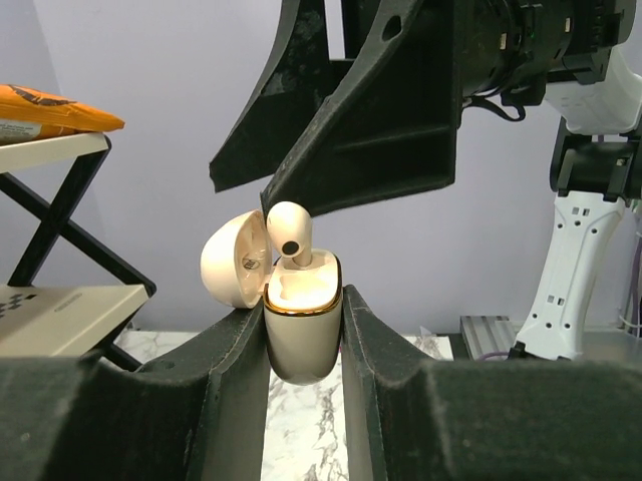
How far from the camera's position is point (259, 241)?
0.124 m

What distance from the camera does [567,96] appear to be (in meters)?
0.332

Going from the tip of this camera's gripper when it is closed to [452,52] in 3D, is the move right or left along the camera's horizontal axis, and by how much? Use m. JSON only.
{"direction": "right", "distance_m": 0.053}

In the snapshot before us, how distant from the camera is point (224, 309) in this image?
0.866 meters

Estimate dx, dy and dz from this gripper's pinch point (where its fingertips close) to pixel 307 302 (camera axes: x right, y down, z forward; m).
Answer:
(0.002, -0.003, -0.042)

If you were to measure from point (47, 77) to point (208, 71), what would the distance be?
1.018 feet

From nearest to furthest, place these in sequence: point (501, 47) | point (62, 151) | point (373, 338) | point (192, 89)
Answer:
point (373, 338), point (501, 47), point (62, 151), point (192, 89)

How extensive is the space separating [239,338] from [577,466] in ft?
0.251

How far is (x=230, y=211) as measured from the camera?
2.558 feet

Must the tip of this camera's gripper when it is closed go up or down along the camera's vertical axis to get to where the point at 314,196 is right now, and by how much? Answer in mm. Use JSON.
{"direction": "up", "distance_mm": 37}

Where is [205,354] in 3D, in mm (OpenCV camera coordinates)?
(-25, 23, 84)

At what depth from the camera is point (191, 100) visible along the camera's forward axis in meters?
0.711

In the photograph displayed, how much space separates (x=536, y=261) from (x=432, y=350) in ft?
0.839

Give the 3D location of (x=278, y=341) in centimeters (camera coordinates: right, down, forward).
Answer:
(-1.2, 2.6, 10.8)

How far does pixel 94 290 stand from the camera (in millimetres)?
536

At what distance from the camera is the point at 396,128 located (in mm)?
159

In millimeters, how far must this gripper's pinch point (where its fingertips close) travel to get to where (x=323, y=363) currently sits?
40

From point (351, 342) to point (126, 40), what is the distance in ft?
2.605

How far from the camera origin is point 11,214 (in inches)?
31.57

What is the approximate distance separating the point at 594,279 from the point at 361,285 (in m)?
0.427

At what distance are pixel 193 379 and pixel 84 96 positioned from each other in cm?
85.6

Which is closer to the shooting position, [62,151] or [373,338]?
[373,338]

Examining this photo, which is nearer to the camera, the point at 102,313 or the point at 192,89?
the point at 102,313

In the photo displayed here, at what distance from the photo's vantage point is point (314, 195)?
0.499 ft

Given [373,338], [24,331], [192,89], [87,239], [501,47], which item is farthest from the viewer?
[192,89]

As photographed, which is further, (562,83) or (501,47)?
(562,83)

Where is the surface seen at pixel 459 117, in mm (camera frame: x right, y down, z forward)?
(56, -52, 160)
